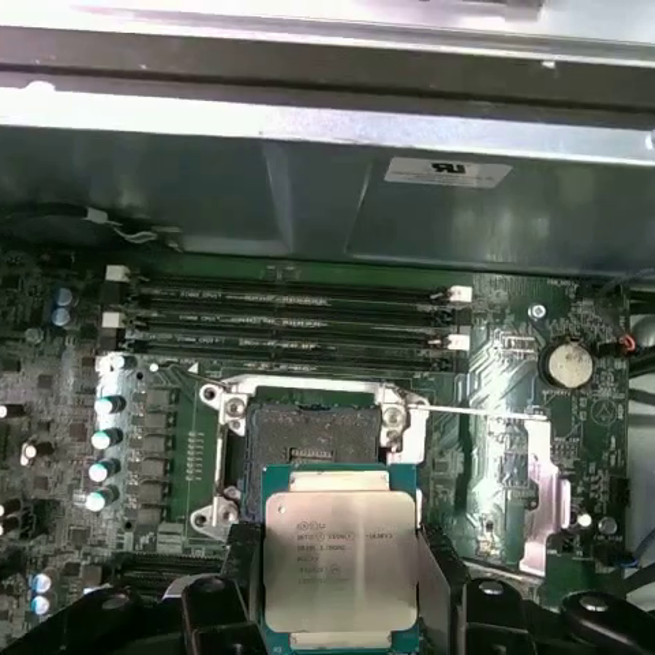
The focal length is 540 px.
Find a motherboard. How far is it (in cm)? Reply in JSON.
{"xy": [150, 378], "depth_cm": 26.0}
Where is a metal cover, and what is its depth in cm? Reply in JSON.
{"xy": [339, 546], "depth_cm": 15.1}
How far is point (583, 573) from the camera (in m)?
0.253
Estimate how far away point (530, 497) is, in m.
0.256
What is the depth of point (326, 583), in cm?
14.9
